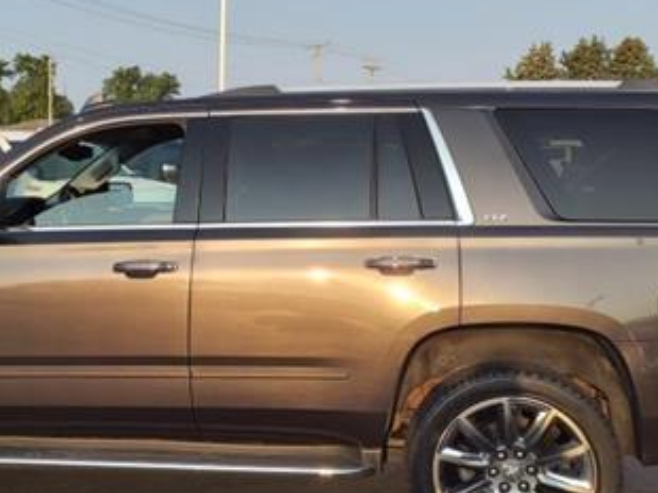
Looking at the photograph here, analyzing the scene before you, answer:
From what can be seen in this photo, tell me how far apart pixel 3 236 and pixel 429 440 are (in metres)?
1.99

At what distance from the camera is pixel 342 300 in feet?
13.7

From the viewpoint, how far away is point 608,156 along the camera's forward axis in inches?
172

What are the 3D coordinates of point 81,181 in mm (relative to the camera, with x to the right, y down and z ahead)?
(-1147, -300, 4649)

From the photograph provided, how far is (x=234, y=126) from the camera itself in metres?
4.42

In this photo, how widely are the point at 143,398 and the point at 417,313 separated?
1.19 metres

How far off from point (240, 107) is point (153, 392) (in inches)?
50.6

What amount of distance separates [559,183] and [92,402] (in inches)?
84.3

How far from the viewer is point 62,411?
4.29m

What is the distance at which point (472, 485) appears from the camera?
14.1 feet

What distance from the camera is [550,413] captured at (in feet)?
13.9

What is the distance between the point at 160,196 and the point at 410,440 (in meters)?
1.47

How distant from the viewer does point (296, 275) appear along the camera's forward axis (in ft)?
13.7

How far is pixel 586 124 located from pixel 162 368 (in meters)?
2.04

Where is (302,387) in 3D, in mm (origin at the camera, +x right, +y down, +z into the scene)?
(-112, 577, 4218)

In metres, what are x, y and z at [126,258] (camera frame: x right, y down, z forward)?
(-0.85, 0.05, 4.22)

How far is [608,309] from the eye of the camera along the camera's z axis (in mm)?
4194

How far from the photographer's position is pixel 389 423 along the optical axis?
432 cm
